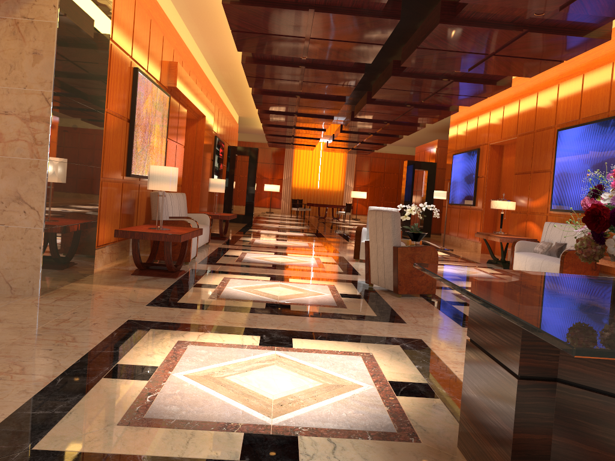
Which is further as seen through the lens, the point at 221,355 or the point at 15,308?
the point at 15,308

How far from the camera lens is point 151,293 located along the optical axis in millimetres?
5184

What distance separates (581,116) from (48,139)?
26.3 ft

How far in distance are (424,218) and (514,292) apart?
15.9 m

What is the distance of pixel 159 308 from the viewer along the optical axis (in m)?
4.59

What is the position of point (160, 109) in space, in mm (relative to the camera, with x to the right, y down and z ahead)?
(-2334, -1915, 8370)

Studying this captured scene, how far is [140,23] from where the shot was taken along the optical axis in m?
7.12

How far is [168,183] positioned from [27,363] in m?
3.28

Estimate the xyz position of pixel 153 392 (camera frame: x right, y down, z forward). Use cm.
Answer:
(-79, 82, 275)

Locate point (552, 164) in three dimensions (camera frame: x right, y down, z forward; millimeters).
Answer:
(4432, -1196, 9582)

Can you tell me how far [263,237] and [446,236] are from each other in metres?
5.97

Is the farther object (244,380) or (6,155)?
(6,155)

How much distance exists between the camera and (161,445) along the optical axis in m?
2.20

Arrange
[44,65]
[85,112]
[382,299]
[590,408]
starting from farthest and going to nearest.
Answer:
1. [382,299]
2. [85,112]
3. [44,65]
4. [590,408]

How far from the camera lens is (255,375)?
10.2 ft

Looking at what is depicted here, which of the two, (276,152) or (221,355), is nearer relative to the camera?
(221,355)

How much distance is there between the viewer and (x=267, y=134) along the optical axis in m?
20.7

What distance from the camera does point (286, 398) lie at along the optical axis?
2806 millimetres

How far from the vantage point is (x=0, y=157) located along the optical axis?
459cm

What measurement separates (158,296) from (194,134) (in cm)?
791

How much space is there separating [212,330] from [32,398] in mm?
1587

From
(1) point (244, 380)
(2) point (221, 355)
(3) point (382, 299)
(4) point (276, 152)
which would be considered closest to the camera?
(1) point (244, 380)

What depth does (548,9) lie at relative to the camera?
5679 mm
